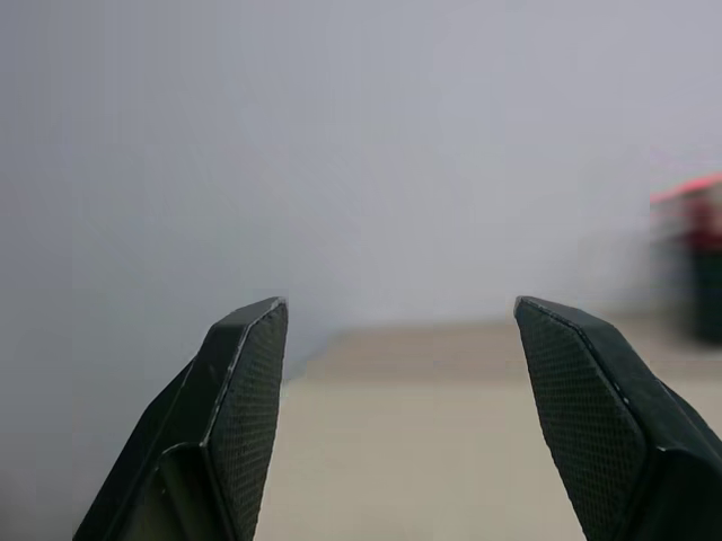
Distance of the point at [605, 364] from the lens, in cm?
The point at [605, 364] sits about 6.8 cm away.

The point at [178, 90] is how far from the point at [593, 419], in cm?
They're about 90.7 cm apart.

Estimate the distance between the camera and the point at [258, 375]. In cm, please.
About 7.9 cm.

